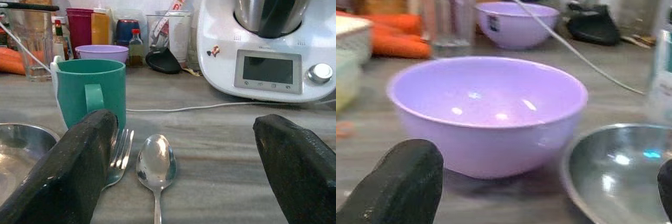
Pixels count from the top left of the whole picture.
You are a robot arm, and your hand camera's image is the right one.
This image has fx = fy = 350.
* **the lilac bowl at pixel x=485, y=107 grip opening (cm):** 12
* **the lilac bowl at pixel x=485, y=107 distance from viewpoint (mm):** 311
